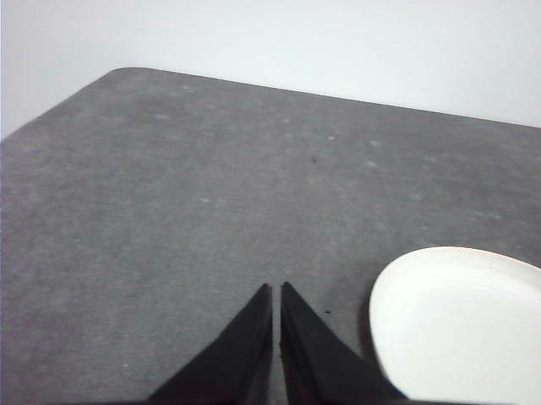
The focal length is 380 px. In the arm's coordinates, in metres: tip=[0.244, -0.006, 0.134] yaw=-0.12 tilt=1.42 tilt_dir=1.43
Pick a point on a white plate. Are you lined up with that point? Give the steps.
White plate: pixel (460, 324)
Going straight down, the gripper lands: below the image
Offset right in the image ≈ 0.150 m
Offset up in the image ≈ 0.111 m
Image right, in the arm's axes = (cos(yaw), sin(yaw)) = (cos(-0.12), sin(-0.12)) = (0.993, -0.120)
Image up, in the arm's axes = (-sin(yaw), cos(yaw)) = (0.120, 0.993)
Move = offset right × image right + offset up × image up = 0.150 × (0.993, -0.120) + 0.111 × (0.120, 0.993) = (0.162, 0.092) m
New position = tip + move = (0.244, -0.006) + (0.162, 0.092) = (0.406, 0.086) m
Length of the move = √(0.162² + 0.092²) = 0.186 m
Lined up (within 0.02 m)? 0.186 ≥ 0.02, so no
